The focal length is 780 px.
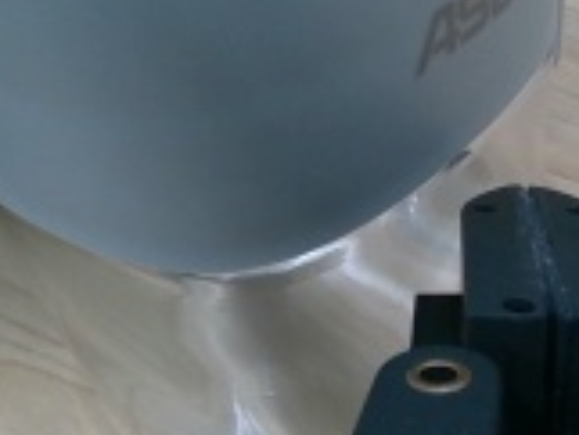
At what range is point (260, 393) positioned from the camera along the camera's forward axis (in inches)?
5.98

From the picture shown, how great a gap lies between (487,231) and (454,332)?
15 millimetres

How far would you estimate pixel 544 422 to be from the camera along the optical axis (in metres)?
0.078

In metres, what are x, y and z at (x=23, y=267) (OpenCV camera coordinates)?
(-0.056, 0.011, 0.185)

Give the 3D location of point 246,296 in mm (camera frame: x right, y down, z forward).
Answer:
(-8, 17, 169)

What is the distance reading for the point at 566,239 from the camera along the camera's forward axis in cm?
9.1

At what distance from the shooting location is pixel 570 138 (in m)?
0.186

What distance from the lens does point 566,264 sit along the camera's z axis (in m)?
0.084

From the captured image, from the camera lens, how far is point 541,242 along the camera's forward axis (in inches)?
3.66

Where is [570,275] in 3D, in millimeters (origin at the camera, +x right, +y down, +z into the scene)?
(31, 6, 82)

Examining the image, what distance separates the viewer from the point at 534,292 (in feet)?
0.266

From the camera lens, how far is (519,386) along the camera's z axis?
3.04 inches

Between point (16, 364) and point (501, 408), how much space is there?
0.122 meters

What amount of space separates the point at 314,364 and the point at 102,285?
51mm

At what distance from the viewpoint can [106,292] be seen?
176mm
